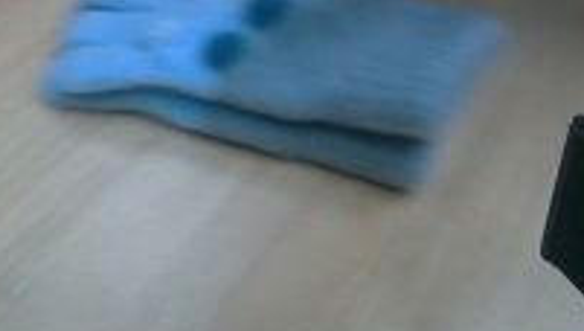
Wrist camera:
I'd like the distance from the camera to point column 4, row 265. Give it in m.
0.158 metres
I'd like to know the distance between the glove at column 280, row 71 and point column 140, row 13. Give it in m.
0.057 metres
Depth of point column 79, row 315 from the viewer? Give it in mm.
152 millimetres
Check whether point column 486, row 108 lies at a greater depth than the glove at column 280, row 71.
yes
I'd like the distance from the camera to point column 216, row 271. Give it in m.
0.165 metres
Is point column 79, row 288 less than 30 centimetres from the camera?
yes
